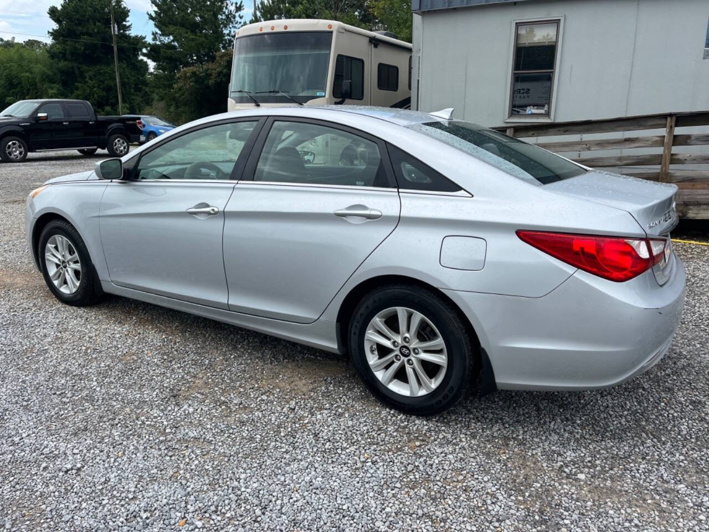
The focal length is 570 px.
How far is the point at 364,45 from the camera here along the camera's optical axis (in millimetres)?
10078

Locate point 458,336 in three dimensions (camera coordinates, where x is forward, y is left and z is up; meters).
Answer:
(2.60, -0.48, -0.32)

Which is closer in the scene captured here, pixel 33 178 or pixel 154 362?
pixel 154 362

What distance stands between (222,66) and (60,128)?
2111 cm

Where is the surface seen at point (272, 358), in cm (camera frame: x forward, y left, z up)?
(358, 51, -58)

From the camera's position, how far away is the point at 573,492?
2342mm

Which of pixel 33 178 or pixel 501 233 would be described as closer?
pixel 501 233

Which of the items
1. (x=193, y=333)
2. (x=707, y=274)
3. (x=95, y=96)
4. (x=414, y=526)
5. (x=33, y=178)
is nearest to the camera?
(x=414, y=526)

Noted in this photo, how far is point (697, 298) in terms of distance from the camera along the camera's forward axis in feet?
14.8

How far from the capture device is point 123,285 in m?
3.99

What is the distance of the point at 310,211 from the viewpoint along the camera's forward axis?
9.81 feet

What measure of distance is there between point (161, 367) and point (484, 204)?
7.13ft

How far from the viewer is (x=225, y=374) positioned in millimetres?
3371

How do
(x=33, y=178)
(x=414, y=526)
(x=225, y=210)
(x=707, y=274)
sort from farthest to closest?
(x=33, y=178) > (x=707, y=274) > (x=225, y=210) > (x=414, y=526)

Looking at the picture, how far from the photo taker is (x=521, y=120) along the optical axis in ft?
29.0

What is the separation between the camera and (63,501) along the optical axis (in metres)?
2.32

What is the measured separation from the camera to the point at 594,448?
265 centimetres

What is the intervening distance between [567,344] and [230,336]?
2.31 meters

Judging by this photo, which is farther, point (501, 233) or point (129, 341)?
point (129, 341)

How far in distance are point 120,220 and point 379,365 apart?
2.11 meters

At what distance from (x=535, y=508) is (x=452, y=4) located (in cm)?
823

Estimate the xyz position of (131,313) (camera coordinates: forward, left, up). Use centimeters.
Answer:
(436, 170, -37)

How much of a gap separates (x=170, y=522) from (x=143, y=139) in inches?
811
